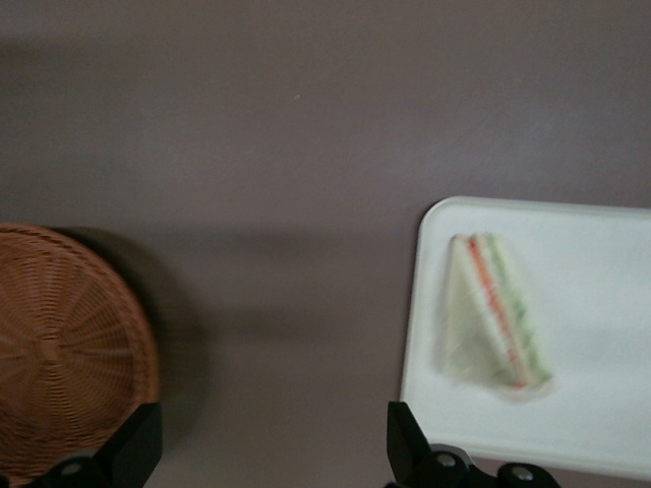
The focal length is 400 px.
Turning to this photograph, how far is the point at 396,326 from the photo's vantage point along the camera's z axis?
0.415 metres

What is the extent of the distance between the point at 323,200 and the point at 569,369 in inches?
11.95

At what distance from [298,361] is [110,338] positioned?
0.209m

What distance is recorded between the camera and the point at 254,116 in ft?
1.320

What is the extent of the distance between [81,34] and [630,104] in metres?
0.547

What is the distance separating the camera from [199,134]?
41.1cm

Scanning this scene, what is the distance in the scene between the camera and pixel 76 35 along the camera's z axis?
1.351ft

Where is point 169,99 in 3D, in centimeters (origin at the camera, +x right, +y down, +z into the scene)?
(-16.6, -15.7, 41.0)

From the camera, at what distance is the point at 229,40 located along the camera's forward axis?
395 millimetres

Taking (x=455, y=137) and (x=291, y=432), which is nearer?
(x=455, y=137)

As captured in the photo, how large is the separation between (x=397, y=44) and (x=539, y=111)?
0.492 feet

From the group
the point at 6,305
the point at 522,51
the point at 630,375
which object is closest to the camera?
the point at 522,51

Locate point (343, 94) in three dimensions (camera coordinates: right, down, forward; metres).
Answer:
(0.015, -0.154, 0.390)

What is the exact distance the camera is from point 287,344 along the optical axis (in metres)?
0.431

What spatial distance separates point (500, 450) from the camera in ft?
1.371

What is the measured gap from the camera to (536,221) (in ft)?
1.259

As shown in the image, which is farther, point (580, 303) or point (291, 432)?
point (291, 432)

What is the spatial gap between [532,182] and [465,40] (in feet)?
0.492

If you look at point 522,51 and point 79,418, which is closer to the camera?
point 522,51

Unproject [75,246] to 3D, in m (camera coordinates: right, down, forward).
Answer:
(-0.250, -0.003, 0.388)

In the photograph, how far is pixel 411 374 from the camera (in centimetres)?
41.7

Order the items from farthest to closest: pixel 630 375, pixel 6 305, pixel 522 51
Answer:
1. pixel 6 305
2. pixel 630 375
3. pixel 522 51

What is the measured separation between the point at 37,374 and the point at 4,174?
23.1 cm
